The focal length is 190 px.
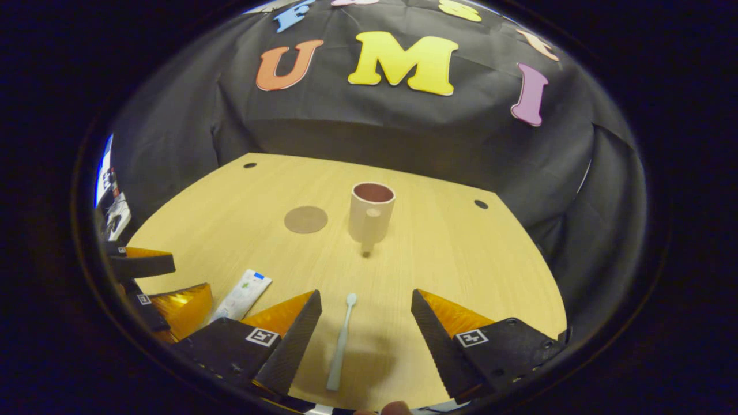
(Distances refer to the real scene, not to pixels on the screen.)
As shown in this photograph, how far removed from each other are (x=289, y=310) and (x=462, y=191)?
64.2 cm

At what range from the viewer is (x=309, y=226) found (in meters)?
0.35

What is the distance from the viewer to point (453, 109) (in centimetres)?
47.7

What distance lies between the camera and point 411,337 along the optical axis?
18.7cm

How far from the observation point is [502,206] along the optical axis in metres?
0.55

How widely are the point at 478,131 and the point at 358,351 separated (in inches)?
28.42

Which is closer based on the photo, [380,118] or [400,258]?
[400,258]

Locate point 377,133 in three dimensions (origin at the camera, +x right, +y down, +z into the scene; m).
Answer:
(0.025, -0.307, 0.581)

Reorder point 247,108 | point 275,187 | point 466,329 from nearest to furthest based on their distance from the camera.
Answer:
1. point 466,329
2. point 275,187
3. point 247,108

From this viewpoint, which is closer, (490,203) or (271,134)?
(490,203)

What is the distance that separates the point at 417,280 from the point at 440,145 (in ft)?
1.69

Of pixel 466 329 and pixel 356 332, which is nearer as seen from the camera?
pixel 466 329

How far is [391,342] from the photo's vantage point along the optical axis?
0.589 ft

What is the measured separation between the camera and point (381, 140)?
23.50 inches

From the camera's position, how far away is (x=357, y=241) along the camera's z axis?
333 millimetres

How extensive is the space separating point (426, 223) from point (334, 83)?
604mm

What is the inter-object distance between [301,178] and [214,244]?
333 millimetres

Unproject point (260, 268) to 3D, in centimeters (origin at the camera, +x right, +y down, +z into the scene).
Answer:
(-17.5, 10.1, 24.5)

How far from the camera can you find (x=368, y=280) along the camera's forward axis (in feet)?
0.87

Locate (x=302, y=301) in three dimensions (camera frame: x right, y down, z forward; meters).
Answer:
(-0.052, 0.076, 0.119)

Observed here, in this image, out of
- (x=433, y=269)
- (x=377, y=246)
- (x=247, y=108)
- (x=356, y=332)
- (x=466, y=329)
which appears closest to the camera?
(x=466, y=329)

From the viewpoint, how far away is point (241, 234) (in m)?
0.29

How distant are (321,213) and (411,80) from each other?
555 mm
